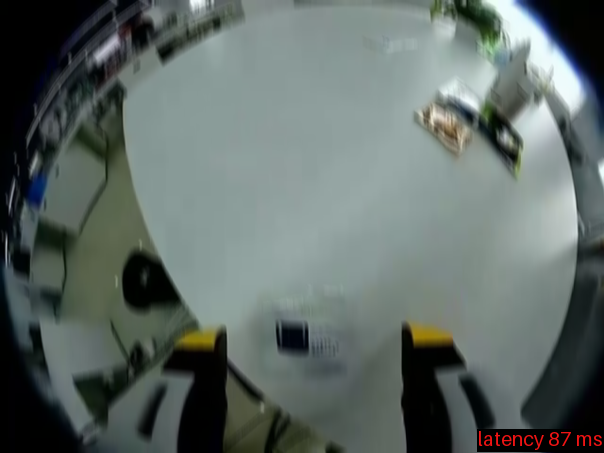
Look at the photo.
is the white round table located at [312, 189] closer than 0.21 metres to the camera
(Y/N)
Y

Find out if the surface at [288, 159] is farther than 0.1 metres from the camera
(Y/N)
Y

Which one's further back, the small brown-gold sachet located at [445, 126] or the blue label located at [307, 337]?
the small brown-gold sachet

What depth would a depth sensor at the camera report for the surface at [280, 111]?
0.168 metres

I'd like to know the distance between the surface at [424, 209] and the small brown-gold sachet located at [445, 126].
0.117 metres

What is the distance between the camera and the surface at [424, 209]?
0.137 metres

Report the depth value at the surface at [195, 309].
0.129 metres

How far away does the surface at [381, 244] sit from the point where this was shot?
0.133 metres

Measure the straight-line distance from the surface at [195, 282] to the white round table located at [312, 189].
0.116 metres

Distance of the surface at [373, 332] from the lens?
0.120 metres

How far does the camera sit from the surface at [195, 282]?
0.134 metres

